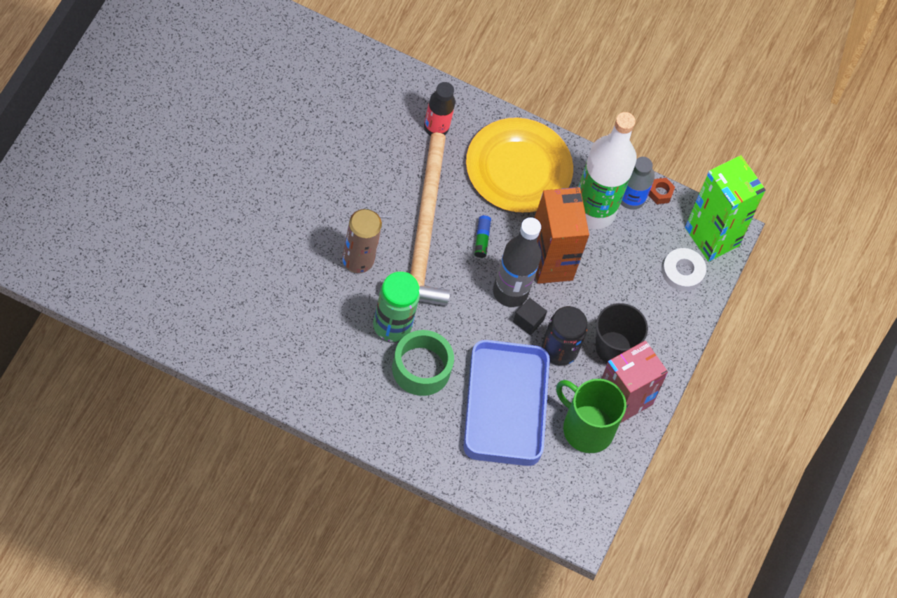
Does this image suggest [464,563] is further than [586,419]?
Yes

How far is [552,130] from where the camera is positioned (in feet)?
15.700

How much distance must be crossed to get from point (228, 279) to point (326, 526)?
831 millimetres

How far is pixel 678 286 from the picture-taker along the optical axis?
4685 millimetres

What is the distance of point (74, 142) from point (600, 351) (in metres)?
0.940

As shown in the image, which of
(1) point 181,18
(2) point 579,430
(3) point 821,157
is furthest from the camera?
(3) point 821,157

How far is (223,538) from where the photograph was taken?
17.218ft

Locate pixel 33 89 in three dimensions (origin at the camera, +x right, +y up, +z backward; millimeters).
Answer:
(-682, 345, -4631)

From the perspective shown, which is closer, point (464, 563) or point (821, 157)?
point (464, 563)

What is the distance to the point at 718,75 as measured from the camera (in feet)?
19.130

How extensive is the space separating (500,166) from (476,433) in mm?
494

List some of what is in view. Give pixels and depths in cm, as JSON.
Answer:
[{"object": "cup", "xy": [619, 330], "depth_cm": 463.4}, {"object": "bottle", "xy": [607, 173], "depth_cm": 455.9}]

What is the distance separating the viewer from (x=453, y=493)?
448.4 cm

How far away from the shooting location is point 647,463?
14.920 ft

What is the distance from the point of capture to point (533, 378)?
4.587 meters

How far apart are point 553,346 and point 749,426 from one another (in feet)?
3.386

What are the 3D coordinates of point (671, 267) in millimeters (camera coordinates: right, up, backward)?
(371, 53, -4691)

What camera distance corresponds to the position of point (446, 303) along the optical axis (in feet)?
15.136
